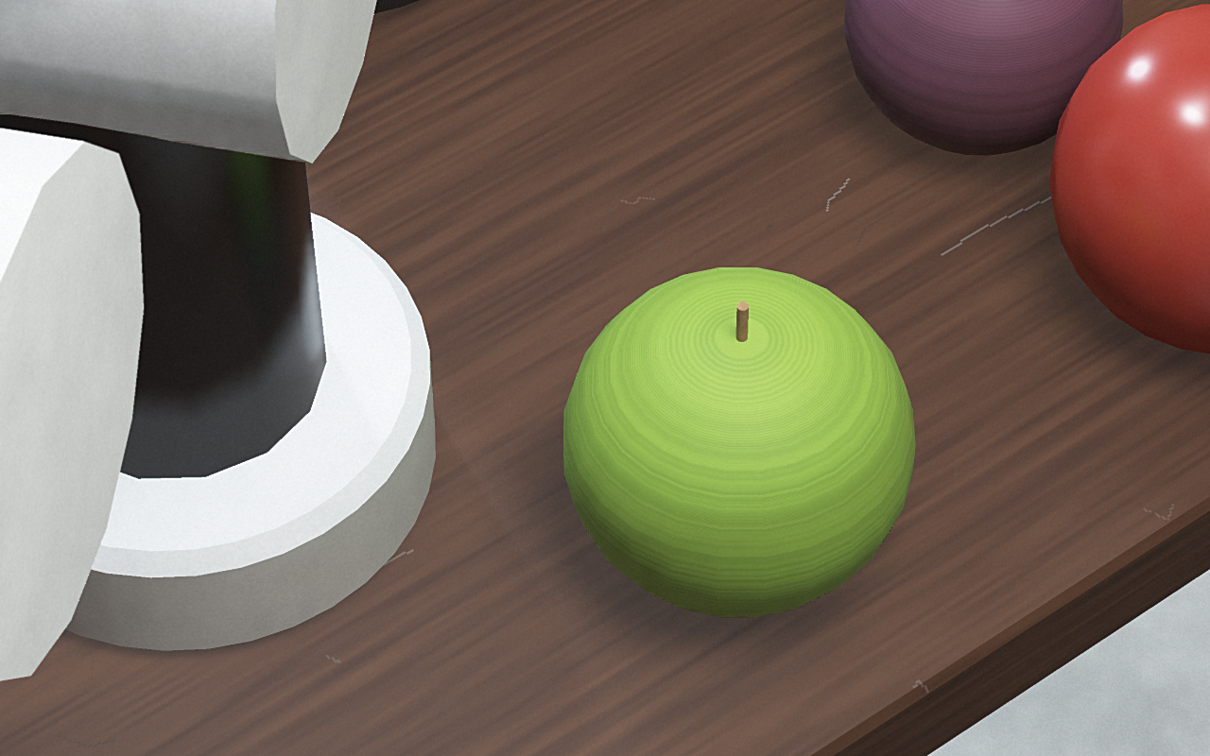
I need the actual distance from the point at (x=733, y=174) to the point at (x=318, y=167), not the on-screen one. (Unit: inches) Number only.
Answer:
4.0
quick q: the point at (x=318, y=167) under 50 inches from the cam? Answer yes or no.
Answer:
Yes.
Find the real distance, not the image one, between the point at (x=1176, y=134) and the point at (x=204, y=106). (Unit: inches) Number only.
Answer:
9.3
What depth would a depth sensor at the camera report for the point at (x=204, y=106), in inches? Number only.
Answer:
25.8
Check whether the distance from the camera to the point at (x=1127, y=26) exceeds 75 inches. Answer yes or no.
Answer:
No.
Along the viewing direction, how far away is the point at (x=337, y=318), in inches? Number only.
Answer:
31.3
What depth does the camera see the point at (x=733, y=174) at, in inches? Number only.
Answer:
34.2
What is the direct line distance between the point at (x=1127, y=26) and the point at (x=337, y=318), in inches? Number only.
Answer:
9.1
